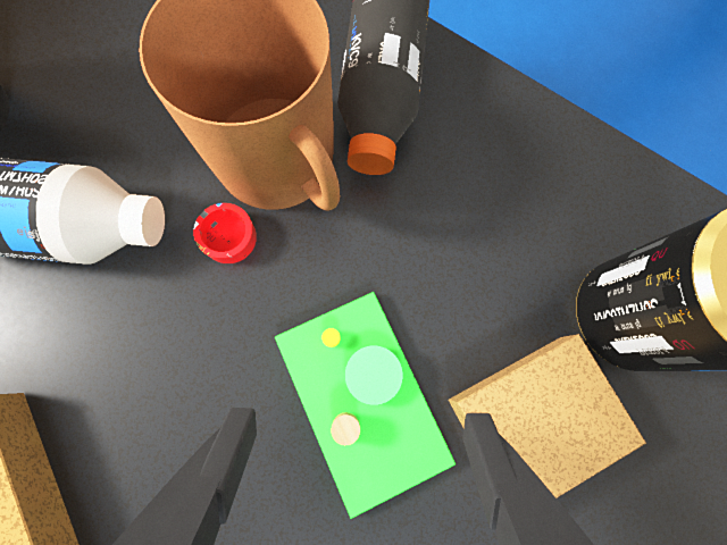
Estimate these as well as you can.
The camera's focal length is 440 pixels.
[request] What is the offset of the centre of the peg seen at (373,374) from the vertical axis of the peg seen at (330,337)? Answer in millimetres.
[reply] Roughly 34 millimeters.
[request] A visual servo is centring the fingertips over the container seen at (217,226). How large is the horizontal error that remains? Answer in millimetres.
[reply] Roughly 137 millimeters.
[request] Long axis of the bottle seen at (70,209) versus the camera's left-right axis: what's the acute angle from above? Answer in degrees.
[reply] Roughly 5 deg.
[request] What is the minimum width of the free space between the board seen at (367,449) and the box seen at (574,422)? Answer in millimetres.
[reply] Roughly 14 millimeters.
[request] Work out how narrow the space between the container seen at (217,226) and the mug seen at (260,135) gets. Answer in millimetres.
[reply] Roughly 7 millimeters.
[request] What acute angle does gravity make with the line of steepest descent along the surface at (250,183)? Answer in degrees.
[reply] Roughly 2 deg.
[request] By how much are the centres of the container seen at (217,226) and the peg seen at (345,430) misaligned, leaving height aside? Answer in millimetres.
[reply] Roughly 143 millimeters.
